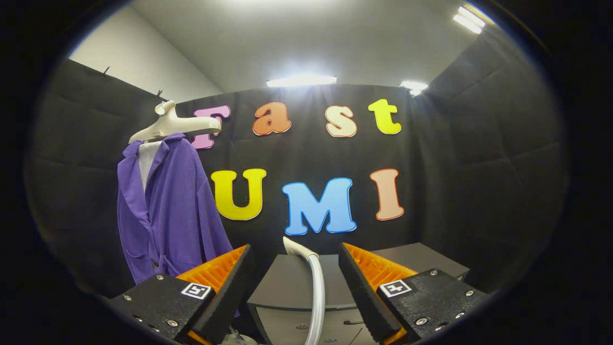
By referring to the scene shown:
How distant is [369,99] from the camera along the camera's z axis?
971 mm

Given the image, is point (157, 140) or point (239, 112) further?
point (239, 112)

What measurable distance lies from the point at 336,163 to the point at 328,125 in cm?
24.8

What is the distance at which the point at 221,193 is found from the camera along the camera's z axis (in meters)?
0.90

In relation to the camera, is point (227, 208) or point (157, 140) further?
point (227, 208)

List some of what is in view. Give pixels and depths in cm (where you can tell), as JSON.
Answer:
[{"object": "pale hanger", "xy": [176, 124]}, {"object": "garment steamer", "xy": [297, 248], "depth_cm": 55.3}, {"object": "purple jacket", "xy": [170, 212], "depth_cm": 31.3}]

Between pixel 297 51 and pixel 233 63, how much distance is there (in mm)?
981

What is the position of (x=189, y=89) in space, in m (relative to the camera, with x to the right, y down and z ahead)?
(-1.593, -1.323, 1.862)

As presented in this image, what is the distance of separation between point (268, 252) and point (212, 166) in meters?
0.62

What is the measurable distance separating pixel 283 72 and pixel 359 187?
2.55 meters

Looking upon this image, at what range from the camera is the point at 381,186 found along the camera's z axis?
32.65 inches

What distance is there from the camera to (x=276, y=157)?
0.94 metres

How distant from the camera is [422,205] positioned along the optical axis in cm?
73.1

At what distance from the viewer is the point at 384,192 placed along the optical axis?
0.82 meters

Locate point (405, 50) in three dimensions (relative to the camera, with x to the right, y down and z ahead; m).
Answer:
(1.426, -1.921, 1.658)

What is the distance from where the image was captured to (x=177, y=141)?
0.35 m

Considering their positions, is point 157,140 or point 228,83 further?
point 228,83

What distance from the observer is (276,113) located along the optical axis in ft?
3.30
